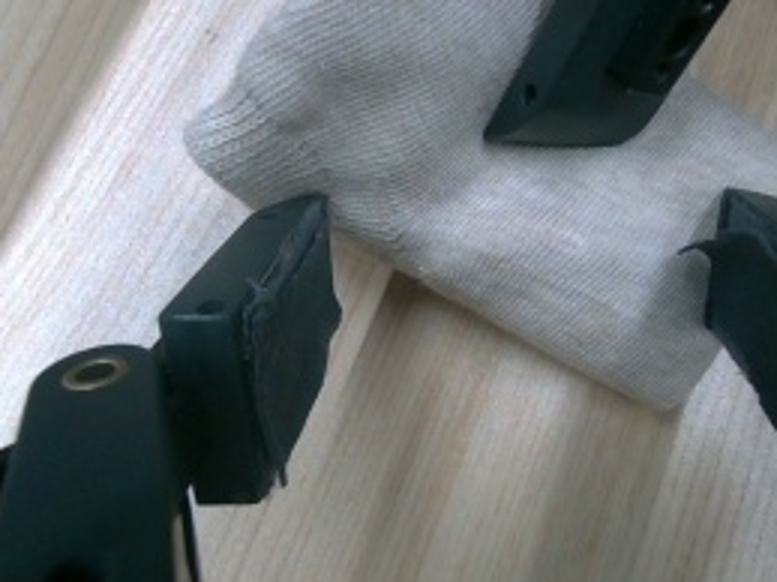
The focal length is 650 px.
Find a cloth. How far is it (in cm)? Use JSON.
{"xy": [541, 232], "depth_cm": 10.2}
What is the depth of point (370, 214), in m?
0.095
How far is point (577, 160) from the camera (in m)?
0.107
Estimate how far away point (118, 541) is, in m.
0.045
